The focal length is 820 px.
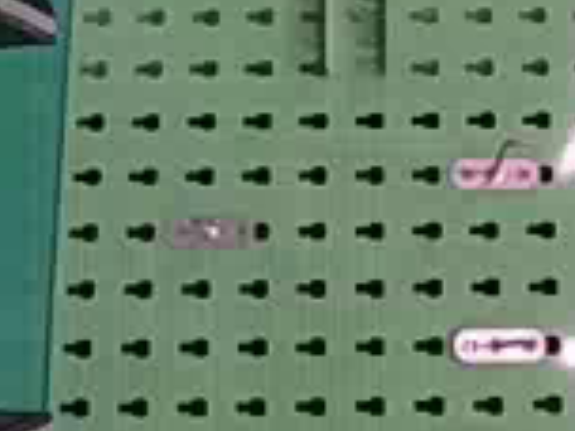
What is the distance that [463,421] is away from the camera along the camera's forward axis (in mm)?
740

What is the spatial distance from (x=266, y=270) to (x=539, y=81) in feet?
1.07

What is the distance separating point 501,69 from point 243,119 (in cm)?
25.9

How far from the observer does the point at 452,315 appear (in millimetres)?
758

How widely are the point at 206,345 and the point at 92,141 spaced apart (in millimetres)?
229

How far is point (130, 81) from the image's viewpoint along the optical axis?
2.748ft

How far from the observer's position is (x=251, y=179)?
82.5 cm

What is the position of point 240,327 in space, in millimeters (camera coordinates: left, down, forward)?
(41, 105, 782)

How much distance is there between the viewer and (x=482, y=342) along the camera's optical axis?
0.75m

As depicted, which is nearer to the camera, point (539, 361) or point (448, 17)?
point (539, 361)

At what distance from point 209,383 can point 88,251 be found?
0.17 meters

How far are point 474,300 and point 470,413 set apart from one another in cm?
10.5

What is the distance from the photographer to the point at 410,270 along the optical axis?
0.77m

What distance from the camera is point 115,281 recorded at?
2.641 feet

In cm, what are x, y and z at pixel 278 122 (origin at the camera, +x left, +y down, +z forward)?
(0.6, -9.1, 81.2)

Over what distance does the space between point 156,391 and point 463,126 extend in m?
0.39

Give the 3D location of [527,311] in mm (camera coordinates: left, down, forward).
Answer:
(-228, 91, 749)

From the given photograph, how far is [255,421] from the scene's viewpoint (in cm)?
76.4

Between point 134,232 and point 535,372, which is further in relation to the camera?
point 134,232

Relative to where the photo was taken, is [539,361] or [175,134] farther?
[175,134]

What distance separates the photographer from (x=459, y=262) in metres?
0.77
